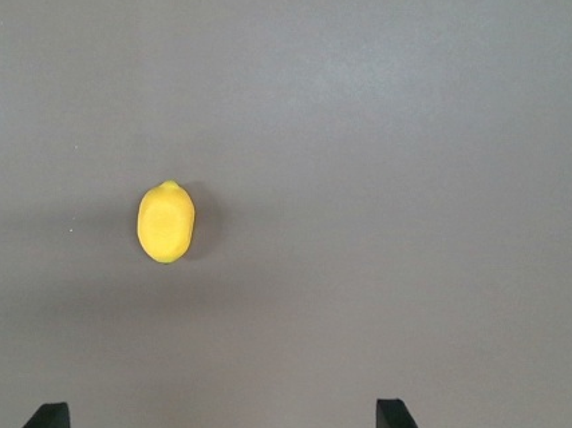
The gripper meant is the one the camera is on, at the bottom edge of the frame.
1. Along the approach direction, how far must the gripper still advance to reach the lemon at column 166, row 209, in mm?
380 mm from the fingertips.
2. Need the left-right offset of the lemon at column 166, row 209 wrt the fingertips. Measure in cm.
I'd say 8 cm left.
